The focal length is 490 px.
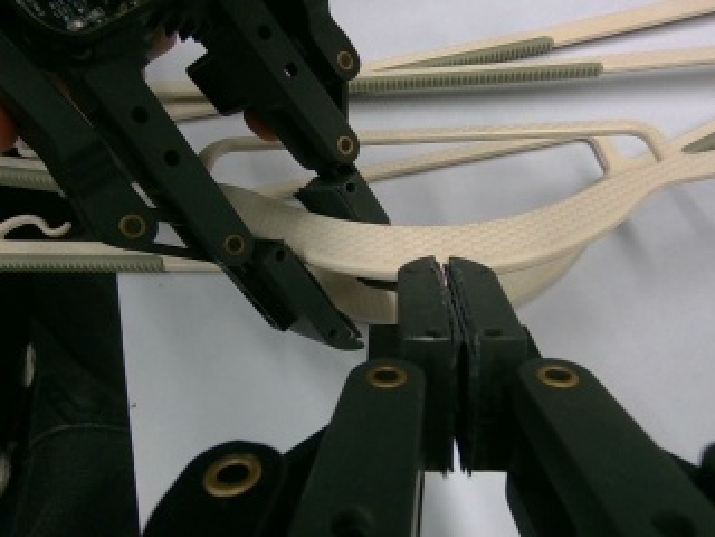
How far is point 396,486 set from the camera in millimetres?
49

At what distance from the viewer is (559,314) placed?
0.514ft

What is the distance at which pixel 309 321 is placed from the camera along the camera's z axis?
0.129 m

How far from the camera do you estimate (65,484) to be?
24.4 cm

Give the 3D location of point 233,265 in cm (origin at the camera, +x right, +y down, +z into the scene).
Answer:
(-2.9, -0.1, 11.7)

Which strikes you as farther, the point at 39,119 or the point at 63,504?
the point at 63,504

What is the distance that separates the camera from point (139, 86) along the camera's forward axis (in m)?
0.101

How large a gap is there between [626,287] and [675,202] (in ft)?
0.140

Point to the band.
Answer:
(553, 240)

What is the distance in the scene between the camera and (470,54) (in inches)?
8.47

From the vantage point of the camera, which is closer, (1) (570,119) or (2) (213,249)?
(2) (213,249)

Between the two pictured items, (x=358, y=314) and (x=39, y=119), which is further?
(x=358, y=314)

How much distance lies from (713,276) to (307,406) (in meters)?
0.143

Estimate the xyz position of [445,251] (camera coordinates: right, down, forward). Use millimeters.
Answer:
(19, -4, 102)

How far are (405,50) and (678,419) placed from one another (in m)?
0.185

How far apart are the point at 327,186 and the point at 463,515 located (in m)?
0.100

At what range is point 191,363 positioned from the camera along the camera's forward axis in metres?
0.166

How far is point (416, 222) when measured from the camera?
0.180m
